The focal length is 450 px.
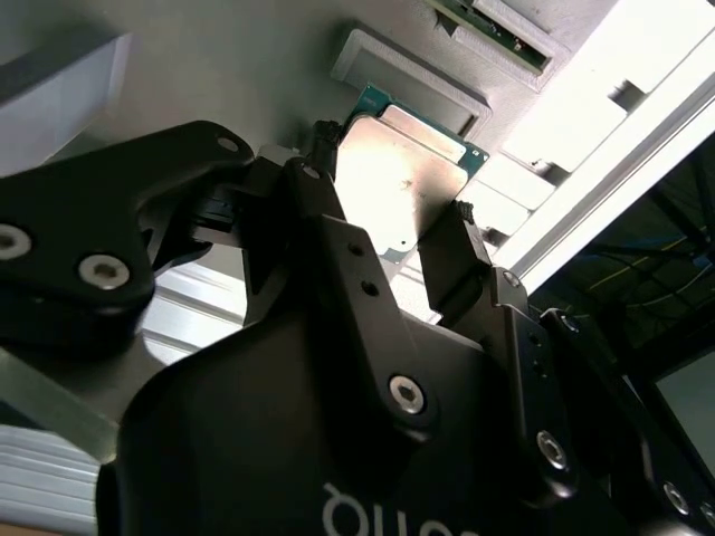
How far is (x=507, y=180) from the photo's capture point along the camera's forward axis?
19.8 centimetres

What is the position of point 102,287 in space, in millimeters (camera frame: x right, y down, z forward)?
(-35, 3, 61)

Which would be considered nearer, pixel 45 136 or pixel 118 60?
pixel 45 136

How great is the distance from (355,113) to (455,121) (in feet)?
0.153

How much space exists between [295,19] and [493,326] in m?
0.121

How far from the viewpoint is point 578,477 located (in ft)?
0.241

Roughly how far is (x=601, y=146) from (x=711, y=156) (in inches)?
46.60

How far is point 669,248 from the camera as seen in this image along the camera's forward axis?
1205 millimetres

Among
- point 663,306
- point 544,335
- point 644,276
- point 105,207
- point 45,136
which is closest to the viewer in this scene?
point 105,207

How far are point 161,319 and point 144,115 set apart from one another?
129 mm

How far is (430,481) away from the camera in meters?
0.067

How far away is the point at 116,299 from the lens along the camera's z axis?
0.201 ft

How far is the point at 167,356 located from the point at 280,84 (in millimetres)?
191

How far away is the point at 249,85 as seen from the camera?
16.5cm

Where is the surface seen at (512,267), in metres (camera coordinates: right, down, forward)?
(0.082, 0.001, 0.231)

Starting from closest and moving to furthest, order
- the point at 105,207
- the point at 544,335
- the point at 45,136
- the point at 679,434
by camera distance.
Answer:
the point at 105,207 < the point at 544,335 < the point at 45,136 < the point at 679,434

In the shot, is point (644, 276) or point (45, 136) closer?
point (45, 136)

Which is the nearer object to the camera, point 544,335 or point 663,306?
point 544,335

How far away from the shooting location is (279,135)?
6.99 inches

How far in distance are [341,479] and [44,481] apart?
47.9cm

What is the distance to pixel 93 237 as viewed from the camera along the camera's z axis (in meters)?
0.067

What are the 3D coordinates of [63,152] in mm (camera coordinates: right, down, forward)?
(-122, -48, 183)

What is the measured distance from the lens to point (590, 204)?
0.206 metres
